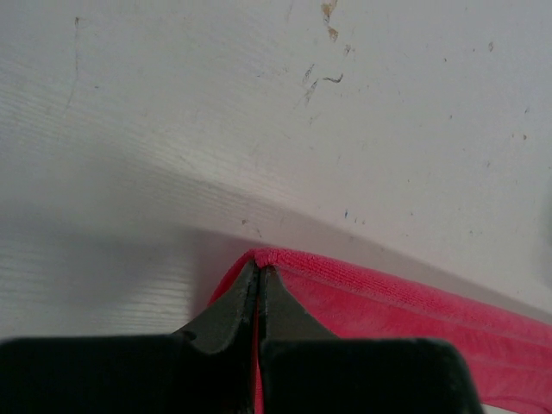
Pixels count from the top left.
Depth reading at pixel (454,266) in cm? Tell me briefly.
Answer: I'd say 30.9 cm.
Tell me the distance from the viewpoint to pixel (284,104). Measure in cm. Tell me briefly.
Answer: Roughly 20.1 cm from the viewpoint.
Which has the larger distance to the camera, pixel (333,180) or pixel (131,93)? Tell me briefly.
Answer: Pixel (333,180) is deeper.
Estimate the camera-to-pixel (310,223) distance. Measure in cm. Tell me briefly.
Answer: It's about 22.1 cm away.
